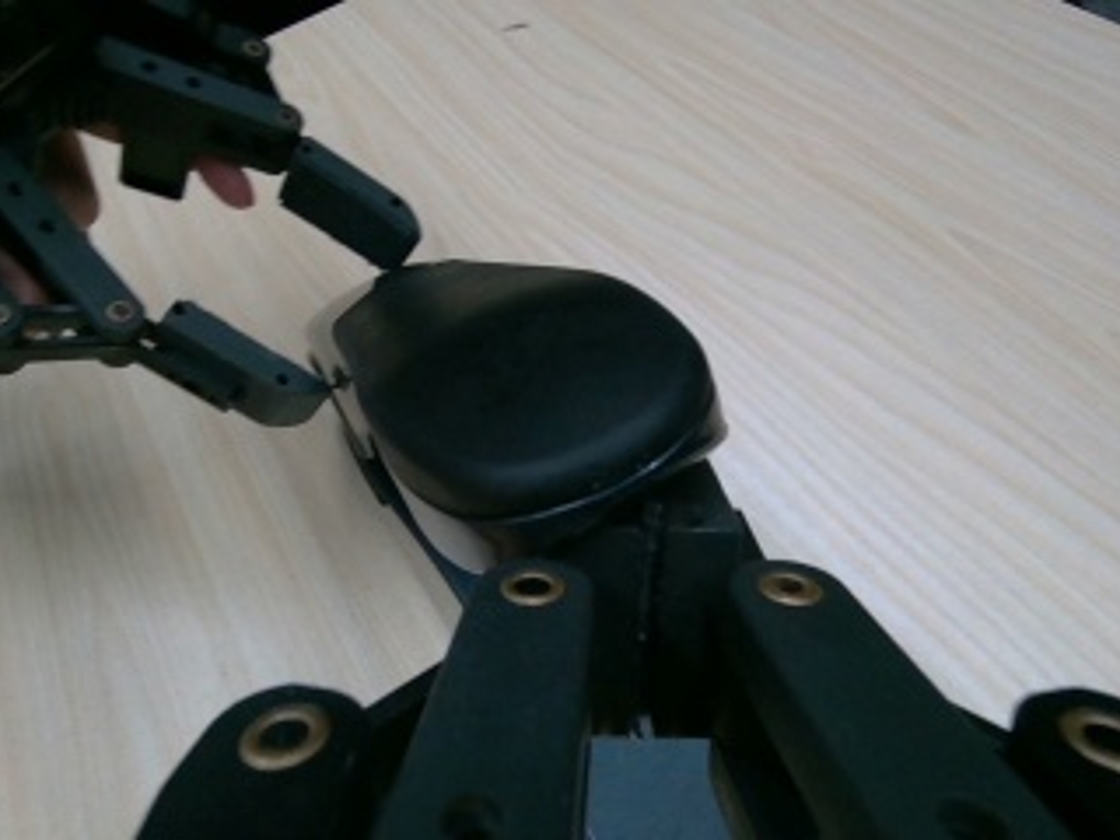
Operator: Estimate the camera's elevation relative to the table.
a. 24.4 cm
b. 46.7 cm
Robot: a.
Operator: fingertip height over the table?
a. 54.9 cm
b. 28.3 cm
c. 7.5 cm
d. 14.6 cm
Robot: d.
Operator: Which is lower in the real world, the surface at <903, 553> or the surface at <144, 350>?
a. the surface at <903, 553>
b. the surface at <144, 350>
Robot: a.
